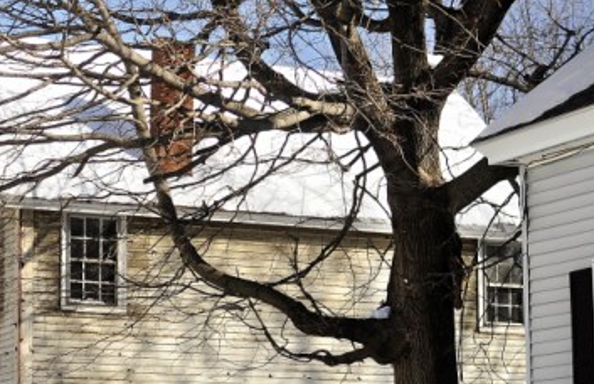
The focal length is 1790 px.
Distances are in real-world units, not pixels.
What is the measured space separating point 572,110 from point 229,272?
1297cm

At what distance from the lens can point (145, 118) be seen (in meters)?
18.4

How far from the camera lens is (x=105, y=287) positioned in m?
27.9

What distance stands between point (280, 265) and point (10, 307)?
14.3 feet

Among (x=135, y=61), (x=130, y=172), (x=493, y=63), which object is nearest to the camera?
(x=135, y=61)

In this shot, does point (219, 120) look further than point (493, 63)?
No

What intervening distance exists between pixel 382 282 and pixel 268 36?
491 inches

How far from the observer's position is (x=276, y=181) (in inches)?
1148

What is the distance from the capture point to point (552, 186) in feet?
54.6

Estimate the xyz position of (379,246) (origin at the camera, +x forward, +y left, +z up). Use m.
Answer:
(29.29, -1.35, -0.89)

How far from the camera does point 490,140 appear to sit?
17011 millimetres

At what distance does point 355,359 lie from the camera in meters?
20.3

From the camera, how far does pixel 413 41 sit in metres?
19.4

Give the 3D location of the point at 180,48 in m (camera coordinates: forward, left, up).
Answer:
(17.18, 1.11, 1.38)

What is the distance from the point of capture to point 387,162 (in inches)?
768

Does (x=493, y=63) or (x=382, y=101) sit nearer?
(x=382, y=101)

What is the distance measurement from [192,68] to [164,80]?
481mm

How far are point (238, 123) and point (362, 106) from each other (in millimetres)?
1289

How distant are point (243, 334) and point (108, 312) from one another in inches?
90.8

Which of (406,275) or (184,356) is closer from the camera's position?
(406,275)

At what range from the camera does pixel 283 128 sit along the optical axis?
1847 cm

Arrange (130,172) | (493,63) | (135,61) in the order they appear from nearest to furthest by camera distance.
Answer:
1. (135,61)
2. (493,63)
3. (130,172)

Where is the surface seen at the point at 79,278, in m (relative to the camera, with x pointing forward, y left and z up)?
(27.65, 3.36, -1.34)
